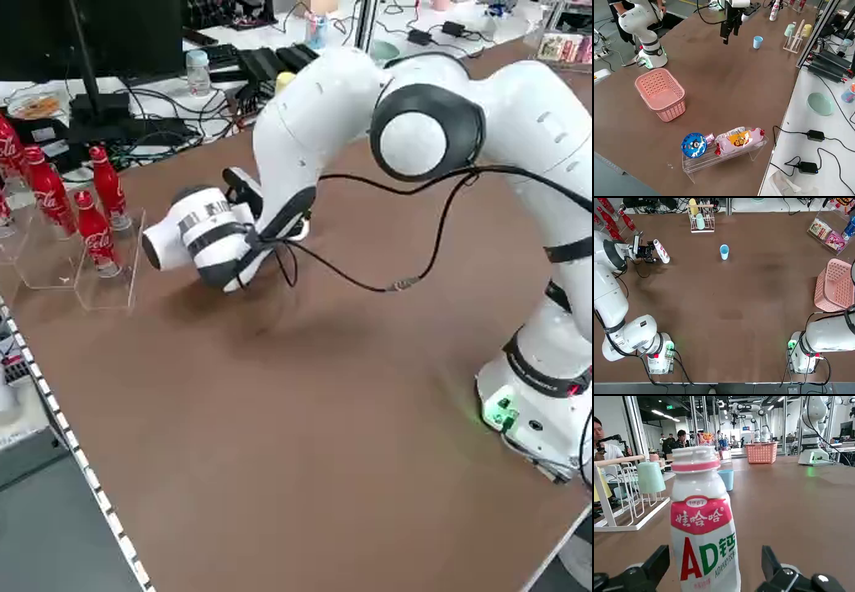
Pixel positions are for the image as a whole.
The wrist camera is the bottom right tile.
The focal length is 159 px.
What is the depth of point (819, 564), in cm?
25.7
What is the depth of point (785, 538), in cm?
33.1
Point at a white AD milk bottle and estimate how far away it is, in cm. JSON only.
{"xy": [705, 526], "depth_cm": 11.2}
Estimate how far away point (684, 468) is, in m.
0.111
